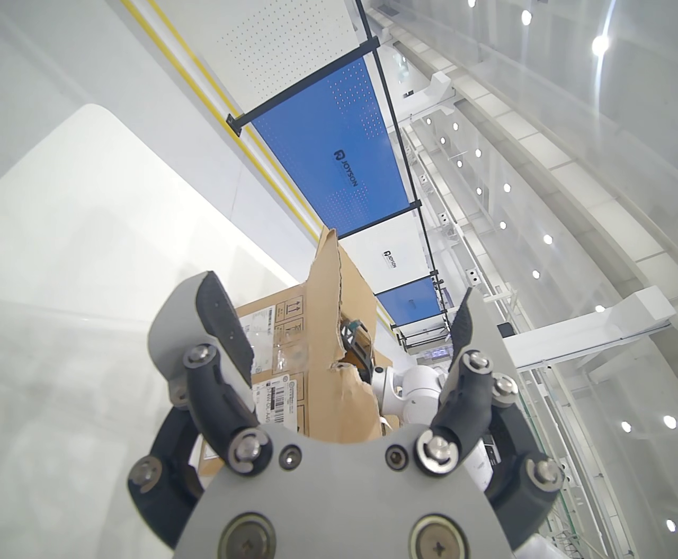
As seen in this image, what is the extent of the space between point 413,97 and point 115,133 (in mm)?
10650

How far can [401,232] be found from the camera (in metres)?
3.005

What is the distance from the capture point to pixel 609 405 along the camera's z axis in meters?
6.223

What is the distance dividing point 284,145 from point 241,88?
481 millimetres

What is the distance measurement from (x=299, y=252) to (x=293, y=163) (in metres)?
0.781

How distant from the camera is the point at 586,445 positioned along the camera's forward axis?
20.553 feet

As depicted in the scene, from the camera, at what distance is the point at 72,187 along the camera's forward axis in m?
0.268

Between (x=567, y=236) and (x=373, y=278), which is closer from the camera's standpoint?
(x=373, y=278)

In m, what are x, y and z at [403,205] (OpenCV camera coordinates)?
(0.623, -0.791, 2.687)

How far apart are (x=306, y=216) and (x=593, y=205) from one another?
7798 mm

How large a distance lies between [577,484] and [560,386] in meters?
2.584

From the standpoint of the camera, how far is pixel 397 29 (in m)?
8.754

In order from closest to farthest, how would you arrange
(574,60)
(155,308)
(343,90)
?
(155,308)
(343,90)
(574,60)

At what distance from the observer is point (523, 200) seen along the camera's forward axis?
799.7 centimetres

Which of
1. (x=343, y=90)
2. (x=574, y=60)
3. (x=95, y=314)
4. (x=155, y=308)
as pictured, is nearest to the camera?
(x=95, y=314)

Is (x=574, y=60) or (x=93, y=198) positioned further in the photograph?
(x=574, y=60)

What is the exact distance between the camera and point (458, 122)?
357.58 inches

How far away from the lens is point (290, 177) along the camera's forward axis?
2.321 m

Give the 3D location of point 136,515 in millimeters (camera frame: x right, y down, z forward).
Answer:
(-208, 234, 226)

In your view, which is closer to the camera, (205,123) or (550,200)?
(205,123)

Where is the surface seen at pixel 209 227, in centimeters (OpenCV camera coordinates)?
(-25.1, -9.7, 46.1)

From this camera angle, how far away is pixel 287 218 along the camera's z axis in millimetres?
2309

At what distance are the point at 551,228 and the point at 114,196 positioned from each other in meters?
9.743
